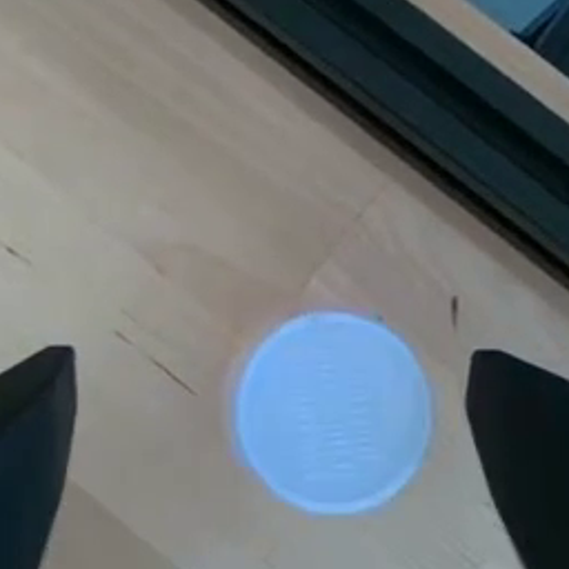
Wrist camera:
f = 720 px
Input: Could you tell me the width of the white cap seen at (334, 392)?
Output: 0.026 meters.
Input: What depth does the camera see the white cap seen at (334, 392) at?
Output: 0.096 meters.
